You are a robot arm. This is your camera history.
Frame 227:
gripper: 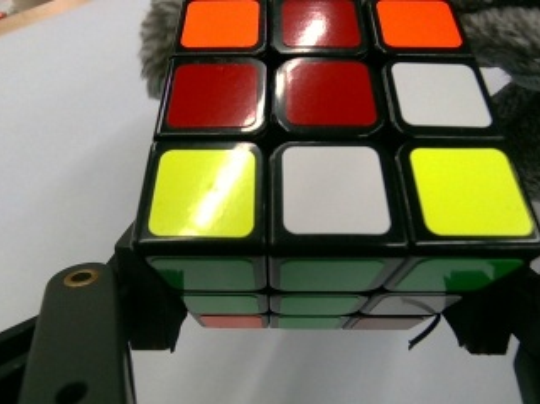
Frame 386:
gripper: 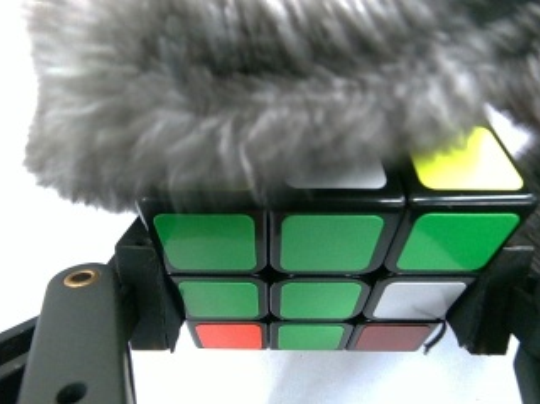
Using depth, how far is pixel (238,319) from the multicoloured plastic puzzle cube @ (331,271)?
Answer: Measured in 3D, the distance from pixel (238,319) to the multicoloured plastic puzzle cube @ (331,271) is 1 in.
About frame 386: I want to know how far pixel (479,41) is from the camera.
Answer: The estimated depth of pixel (479,41) from the camera is 3 in.
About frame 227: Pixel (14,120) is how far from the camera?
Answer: The scene depth at pixel (14,120) is 10 in.
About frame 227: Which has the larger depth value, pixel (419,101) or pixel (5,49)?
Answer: From the camera's viewpoint, the farther of pixel (419,101) and pixel (5,49) is pixel (5,49).
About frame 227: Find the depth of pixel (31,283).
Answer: Pixel (31,283) sits 7 in from the camera.
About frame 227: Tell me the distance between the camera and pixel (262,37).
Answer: From the lens, pixel (262,37) is about 3 in away.
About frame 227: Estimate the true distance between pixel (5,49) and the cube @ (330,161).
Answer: The actual distance between pixel (5,49) and the cube @ (330,161) is close to 15 in.
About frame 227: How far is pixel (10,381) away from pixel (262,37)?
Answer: The 3D distance between pixel (10,381) and pixel (262,37) comes to 3 in.
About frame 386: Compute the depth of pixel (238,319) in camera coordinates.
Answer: Pixel (238,319) sits 4 in from the camera.
